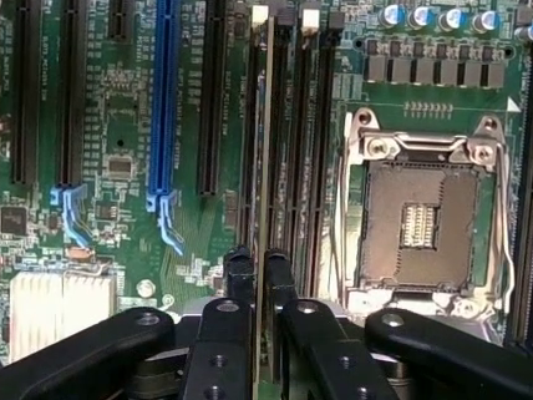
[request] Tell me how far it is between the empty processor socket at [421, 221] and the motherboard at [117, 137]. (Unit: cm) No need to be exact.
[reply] Around 14 centimeters.
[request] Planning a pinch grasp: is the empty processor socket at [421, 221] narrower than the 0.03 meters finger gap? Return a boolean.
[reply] False
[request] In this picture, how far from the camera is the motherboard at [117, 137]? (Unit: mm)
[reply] Around 219 millimeters.
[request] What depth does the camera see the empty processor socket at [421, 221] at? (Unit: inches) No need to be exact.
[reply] Around 9 inches.
